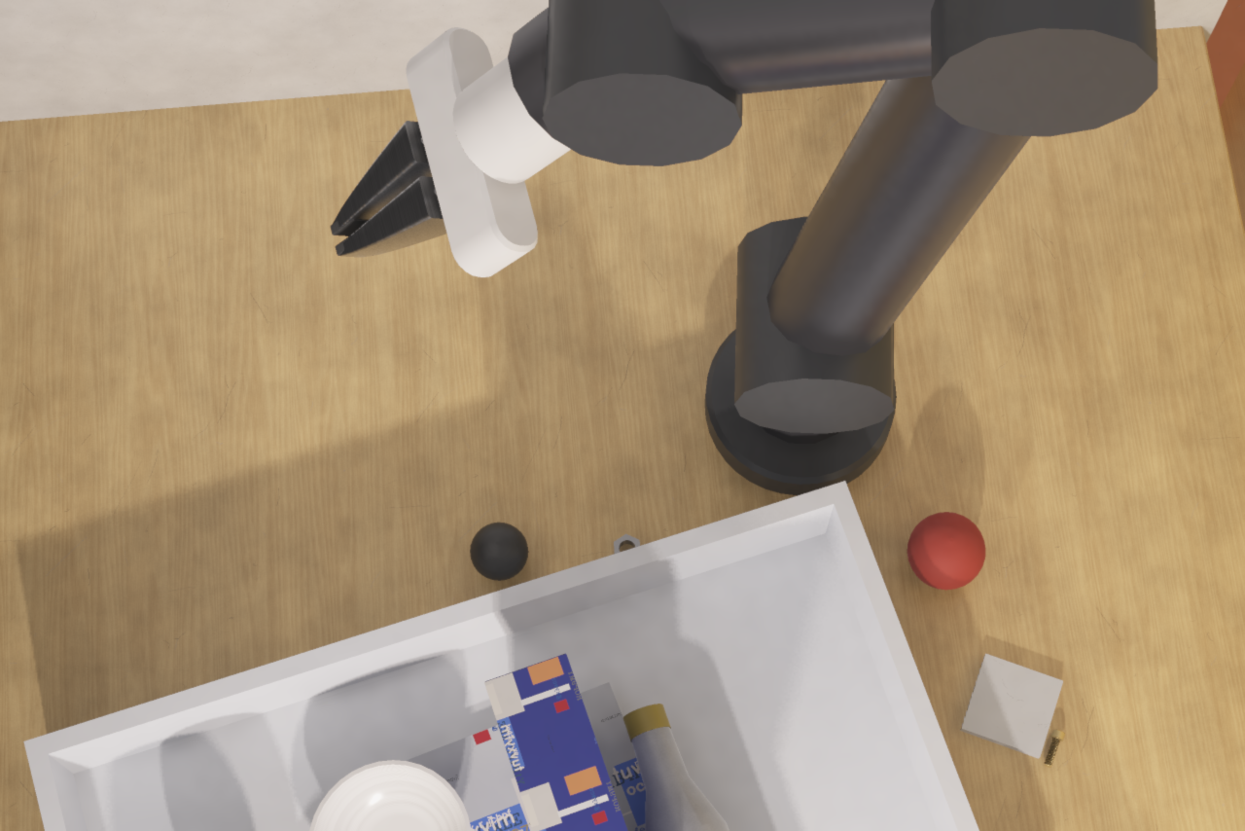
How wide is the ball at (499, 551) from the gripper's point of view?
Roughly 4 centimeters.
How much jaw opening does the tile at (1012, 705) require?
Roughly 6 centimeters.
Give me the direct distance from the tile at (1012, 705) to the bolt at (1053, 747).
Roughly 4 centimeters.
